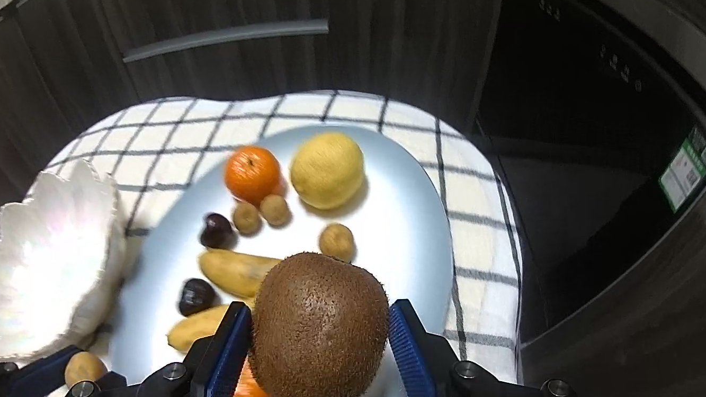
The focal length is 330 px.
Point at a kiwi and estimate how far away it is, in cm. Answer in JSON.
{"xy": [321, 310], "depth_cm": 10.1}
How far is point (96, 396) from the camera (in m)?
0.058
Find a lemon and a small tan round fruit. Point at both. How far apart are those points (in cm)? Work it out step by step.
Lemon: pixel (327, 169), depth ≈ 23.1 cm
Small tan round fruit: pixel (336, 243), depth ≈ 22.2 cm
Offset in the image plane ≈ 5.2 cm
Depth offset = 23.1 − 22.2 = 0.9 cm
Distance = √(offset in the image plane² + depth offset²) = √(5.2² + 0.9²) = 5.3 cm
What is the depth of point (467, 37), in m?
0.645
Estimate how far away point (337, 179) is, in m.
0.233
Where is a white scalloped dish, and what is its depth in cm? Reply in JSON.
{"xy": [50, 274], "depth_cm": 24.4}
